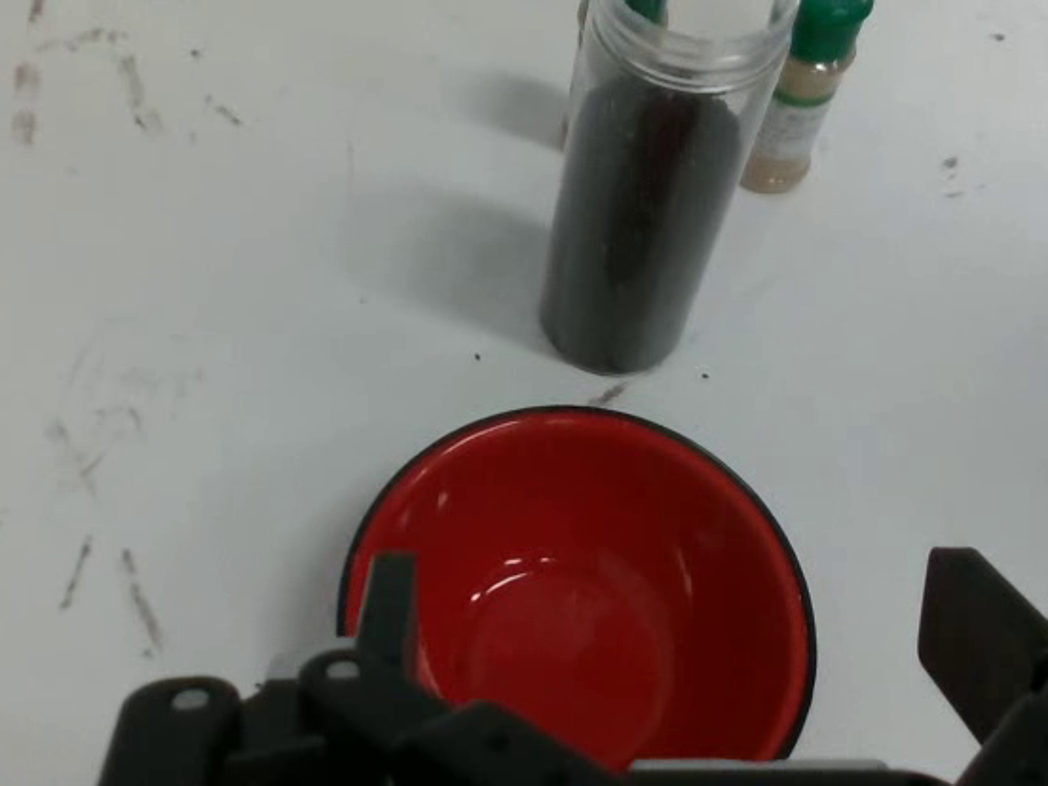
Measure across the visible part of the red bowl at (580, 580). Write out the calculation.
Actual size ≈ 15.3 cm
Edge pixels: (382, 491), (813, 672)
Size in pixels = √((813 − 382)² + (672 − 491)²) = 467 px
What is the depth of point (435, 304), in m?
0.503
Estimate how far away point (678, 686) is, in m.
0.412
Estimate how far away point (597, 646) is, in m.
0.423
